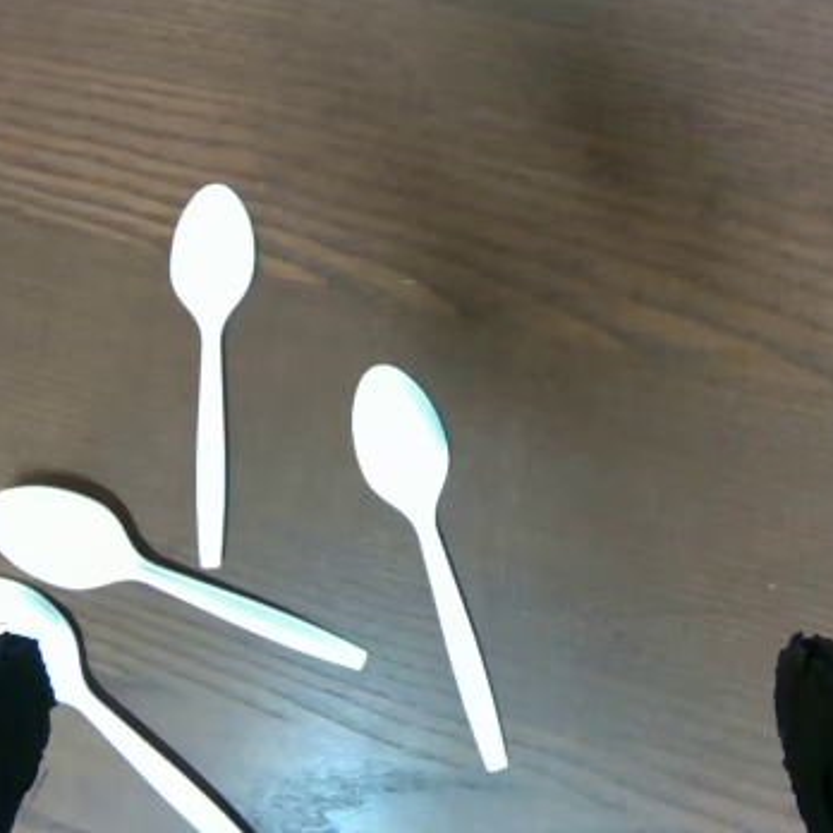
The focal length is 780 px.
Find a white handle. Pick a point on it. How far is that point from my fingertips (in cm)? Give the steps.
Where the fingertips would meet: pixel (395, 678), depth ~ 9.5 cm
White handle: pixel (458, 630), depth ~ 31.5 cm
Ahead = object depth - fingertip depth = 31.5 - 9.5 = 22.0 cm
Right of the fingertips ~ 2.3 cm
Down from the fingertips ~ 5.8 cm
Total distance = sqrt(ahead**2 + right**2 + down**2) = sqrt(22.0**2 + 2.3**2 + 5.8**2) = 22.9 cm
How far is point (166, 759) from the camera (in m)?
0.32
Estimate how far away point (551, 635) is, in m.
0.31
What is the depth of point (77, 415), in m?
0.34
